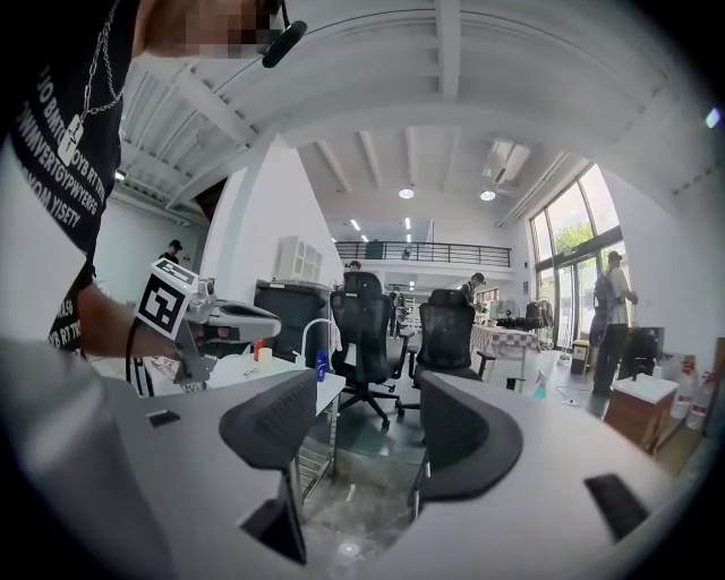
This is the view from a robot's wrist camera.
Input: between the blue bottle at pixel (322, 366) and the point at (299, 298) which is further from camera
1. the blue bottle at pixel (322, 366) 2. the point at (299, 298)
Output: 2. the point at (299, 298)
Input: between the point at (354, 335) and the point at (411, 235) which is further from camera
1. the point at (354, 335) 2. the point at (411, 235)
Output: 2. the point at (411, 235)
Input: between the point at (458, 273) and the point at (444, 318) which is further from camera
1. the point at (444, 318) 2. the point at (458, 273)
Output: 2. the point at (458, 273)
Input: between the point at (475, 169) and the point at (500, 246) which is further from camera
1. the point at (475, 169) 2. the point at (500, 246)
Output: 2. the point at (500, 246)
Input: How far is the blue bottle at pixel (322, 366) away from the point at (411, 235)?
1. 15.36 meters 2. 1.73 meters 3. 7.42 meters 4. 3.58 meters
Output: 3. 7.42 meters
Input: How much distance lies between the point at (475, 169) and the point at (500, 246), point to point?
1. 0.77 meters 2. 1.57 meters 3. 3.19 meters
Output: 3. 3.19 meters
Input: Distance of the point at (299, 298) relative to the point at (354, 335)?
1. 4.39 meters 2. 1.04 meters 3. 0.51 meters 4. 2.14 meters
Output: 3. 0.51 meters
